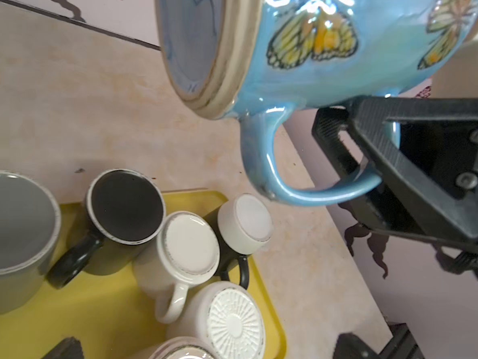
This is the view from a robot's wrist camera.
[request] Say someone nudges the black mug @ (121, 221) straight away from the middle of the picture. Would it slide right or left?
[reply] left
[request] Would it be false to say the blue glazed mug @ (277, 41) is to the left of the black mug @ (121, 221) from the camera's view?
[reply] yes
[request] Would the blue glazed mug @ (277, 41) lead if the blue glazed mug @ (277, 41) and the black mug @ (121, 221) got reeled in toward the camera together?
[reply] yes
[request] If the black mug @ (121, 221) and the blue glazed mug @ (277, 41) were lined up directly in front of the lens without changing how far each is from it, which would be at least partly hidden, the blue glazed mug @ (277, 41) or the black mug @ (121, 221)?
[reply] the black mug
